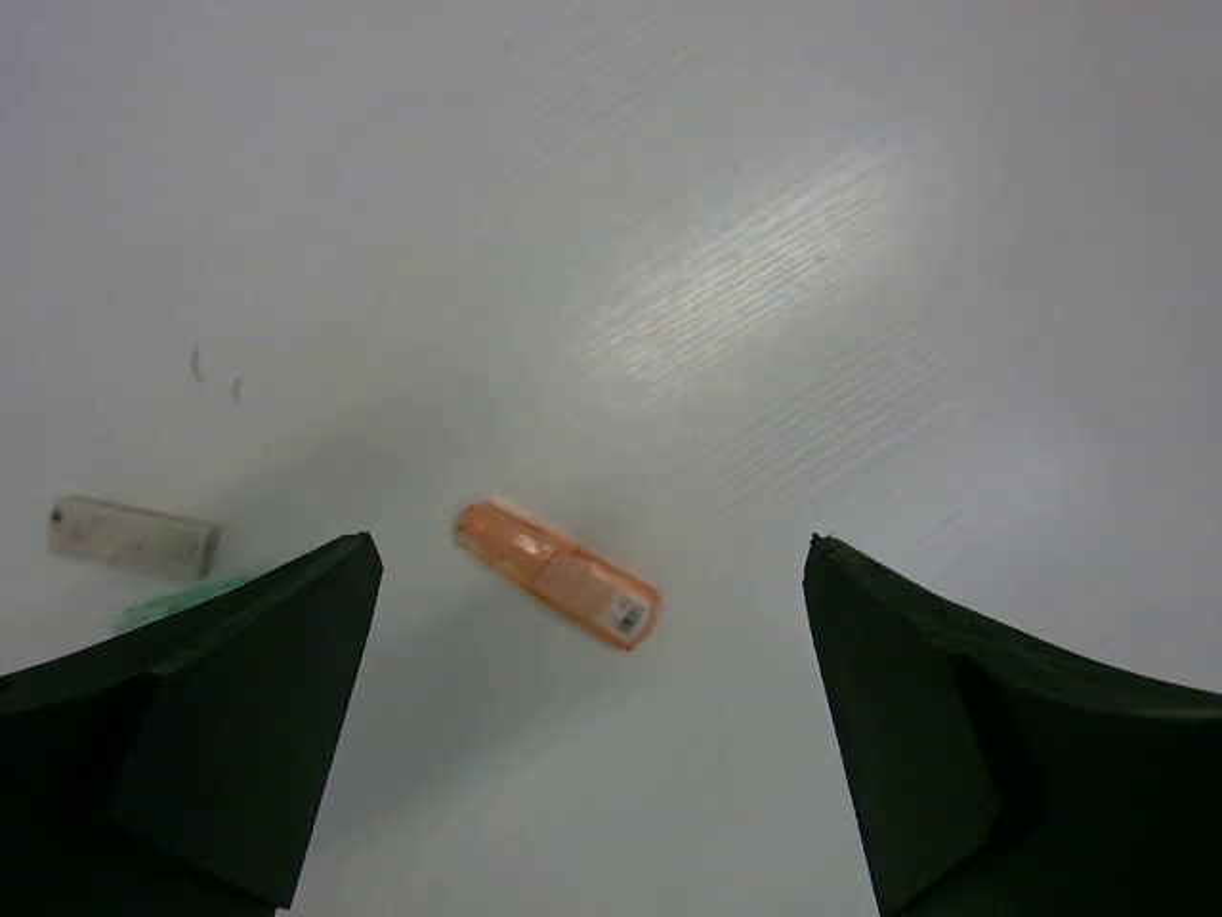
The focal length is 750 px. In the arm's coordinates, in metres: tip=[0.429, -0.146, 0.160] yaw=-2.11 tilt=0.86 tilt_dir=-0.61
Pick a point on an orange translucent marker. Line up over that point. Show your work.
Orange translucent marker: pixel (558, 572)
Spot straight below the gripper: (569, 501)
Offset right in the image ≈ -0.005 m
Offset up in the image ≈ -0.026 m
Image right, in the arm's axes = (cos(yaw), sin(yaw)) = (cos(-2.11), sin(-2.11)) = (-0.513, -0.858)
Image up, in the arm's axes = (-sin(yaw), cos(yaw)) = (0.858, -0.513)
Move = offset right · image right + offset up · image up = -0.005 · (-0.513, -0.858) + (-0.026) · (0.858, -0.513) = (-0.020, 0.018) m
Target = tip + move = (0.429, -0.146) + (-0.020, 0.018) = (0.409, -0.128) m
Distance to move = √((-0.020)² + 0.018²) = 0.027 m
Lined up before the move (within 0.02 m)? 0.027 ≥ 0.02, so no
